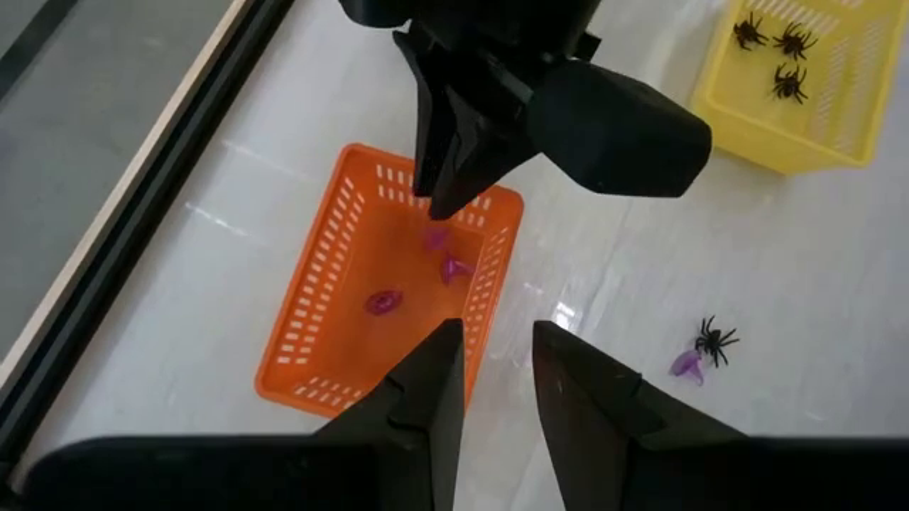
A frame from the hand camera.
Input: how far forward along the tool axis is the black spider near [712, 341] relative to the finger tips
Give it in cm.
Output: 18.4 cm
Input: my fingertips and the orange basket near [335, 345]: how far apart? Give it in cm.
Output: 21.8 cm
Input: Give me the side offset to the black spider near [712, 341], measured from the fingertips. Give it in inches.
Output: right by 6.5 in
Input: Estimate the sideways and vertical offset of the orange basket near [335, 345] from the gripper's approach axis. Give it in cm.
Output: left by 9.2 cm / down by 10.1 cm
